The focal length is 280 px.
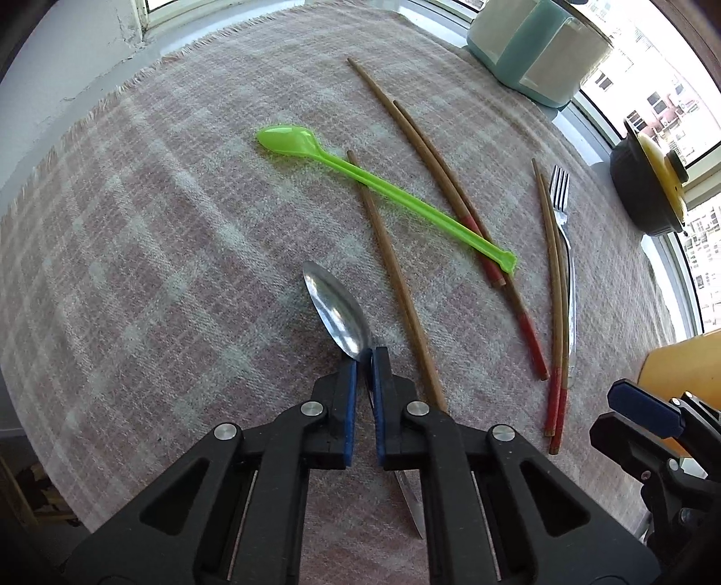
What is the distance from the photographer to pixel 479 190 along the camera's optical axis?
0.563ft

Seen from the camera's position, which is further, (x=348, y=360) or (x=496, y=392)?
(x=496, y=392)

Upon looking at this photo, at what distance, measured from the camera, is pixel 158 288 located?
0.377 ft

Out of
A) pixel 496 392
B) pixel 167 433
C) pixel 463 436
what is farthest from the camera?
pixel 496 392

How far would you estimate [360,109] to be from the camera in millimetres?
170

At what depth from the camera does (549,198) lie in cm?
18.3

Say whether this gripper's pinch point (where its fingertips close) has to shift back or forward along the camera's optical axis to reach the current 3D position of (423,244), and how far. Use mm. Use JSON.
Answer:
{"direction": "forward", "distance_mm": 20}

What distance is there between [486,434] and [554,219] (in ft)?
0.606

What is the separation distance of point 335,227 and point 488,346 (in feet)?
0.349

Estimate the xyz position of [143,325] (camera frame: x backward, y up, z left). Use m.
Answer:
(-0.109, -0.021, 0.112)

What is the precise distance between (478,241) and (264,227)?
0.390 ft

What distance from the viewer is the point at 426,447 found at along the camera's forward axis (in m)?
0.065

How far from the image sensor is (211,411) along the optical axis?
10.7 cm

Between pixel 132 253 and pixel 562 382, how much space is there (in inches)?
10.87

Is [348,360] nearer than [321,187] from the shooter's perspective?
Yes

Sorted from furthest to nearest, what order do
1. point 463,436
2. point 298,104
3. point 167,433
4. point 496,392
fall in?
point 298,104 → point 496,392 → point 167,433 → point 463,436

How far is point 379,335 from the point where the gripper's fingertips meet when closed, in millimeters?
14

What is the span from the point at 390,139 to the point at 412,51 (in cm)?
16.0

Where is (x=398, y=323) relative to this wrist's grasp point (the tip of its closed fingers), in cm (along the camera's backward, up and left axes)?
(-0.5, 1.5, -1.8)

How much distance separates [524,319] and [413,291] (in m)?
0.074

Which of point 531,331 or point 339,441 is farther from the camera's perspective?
point 531,331

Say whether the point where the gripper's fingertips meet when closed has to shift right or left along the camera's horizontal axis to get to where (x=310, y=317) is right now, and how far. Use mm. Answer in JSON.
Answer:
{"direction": "left", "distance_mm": 24}

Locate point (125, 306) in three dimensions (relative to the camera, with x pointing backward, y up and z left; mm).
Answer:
(-108, -12, 127)

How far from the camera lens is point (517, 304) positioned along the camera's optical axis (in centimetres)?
14.9

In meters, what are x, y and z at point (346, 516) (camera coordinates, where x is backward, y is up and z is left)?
(-0.105, -0.119, 0.008)

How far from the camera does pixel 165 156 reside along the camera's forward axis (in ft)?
0.431

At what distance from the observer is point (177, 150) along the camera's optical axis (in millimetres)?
135
